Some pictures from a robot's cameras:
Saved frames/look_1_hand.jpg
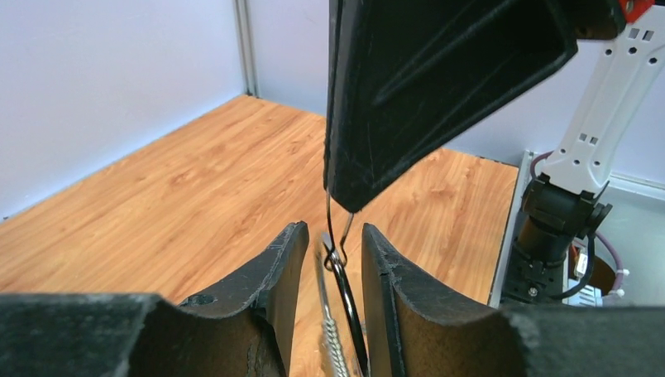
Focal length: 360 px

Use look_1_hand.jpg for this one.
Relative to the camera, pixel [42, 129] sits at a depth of 598 mm.
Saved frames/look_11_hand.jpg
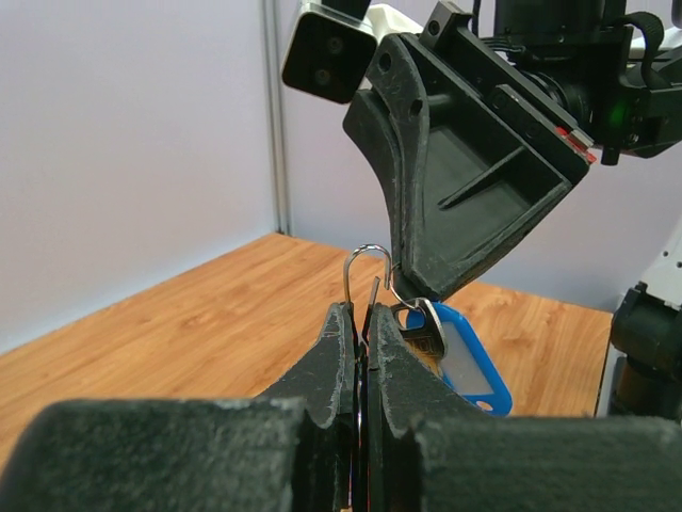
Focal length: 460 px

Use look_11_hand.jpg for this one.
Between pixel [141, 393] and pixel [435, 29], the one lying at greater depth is pixel [141, 393].
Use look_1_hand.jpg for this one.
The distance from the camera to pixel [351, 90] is 100 mm.
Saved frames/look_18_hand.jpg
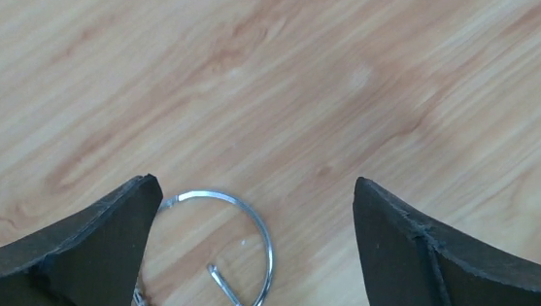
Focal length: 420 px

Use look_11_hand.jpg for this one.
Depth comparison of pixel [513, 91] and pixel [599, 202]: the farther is pixel [599, 202].
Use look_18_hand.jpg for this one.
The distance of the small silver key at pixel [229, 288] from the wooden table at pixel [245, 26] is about 170 mm.
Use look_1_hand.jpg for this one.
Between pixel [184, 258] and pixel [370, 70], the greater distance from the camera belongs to pixel [184, 258].
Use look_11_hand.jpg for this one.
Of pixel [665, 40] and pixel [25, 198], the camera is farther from pixel [25, 198].
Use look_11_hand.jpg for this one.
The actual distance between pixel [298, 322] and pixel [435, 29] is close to 553 mm.
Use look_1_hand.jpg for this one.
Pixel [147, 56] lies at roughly 725 mm from the camera.
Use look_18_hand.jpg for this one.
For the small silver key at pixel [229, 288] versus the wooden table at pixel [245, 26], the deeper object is the wooden table.
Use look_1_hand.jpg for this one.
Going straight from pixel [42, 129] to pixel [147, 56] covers 239 mm.
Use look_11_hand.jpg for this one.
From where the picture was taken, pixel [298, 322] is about 703 mm away.
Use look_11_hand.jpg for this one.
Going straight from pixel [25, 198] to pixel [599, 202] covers 858 mm.
